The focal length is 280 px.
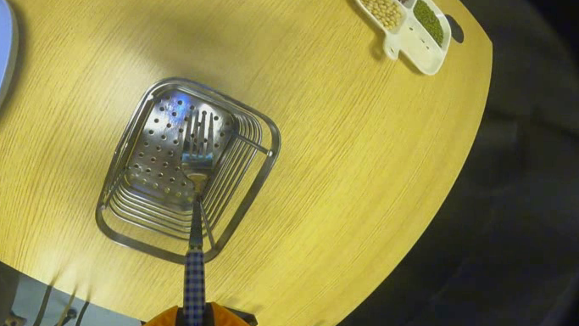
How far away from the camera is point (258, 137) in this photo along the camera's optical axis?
0.24 metres

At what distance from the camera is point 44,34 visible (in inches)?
5.80

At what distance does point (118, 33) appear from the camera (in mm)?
179

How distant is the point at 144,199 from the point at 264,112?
14.0 cm

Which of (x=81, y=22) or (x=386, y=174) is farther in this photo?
(x=386, y=174)

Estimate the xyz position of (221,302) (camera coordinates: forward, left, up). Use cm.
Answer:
(28.2, 7.0, -18.8)

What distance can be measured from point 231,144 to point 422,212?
304mm

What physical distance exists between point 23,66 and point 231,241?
284 mm

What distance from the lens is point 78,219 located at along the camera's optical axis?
0.20 meters

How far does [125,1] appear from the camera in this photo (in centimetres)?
17.3

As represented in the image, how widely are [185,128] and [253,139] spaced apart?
0.06 meters

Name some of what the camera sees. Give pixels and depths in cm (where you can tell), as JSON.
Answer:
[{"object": "wire cutlery holder", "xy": [124, 219]}, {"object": "fork", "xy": [197, 164], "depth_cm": 22.4}]

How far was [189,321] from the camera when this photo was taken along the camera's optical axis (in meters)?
0.10

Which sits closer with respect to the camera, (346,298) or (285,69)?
(285,69)

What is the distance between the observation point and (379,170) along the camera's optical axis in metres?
0.32

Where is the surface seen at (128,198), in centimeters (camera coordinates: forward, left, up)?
(21.1, 13.9, -3.3)

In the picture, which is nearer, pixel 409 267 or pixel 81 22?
pixel 81 22

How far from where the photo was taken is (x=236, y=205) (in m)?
0.26
